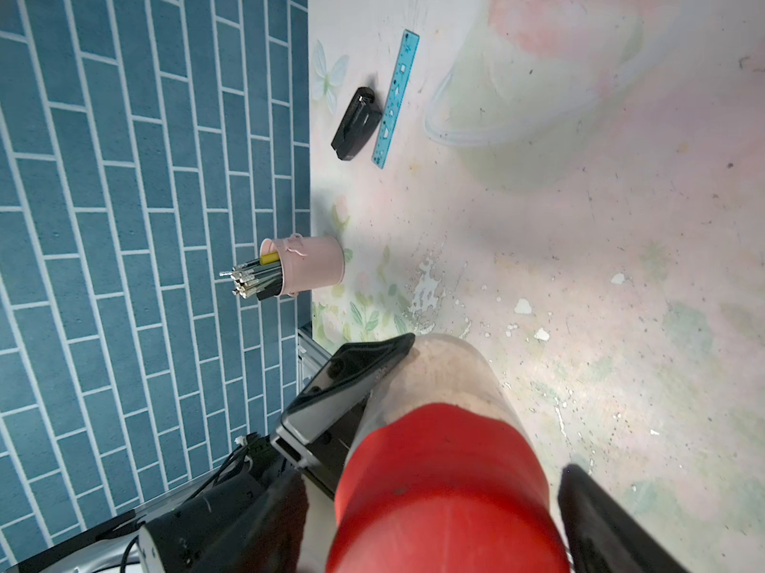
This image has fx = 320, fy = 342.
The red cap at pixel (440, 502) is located 0.025 metres from the end effector's fingertips.
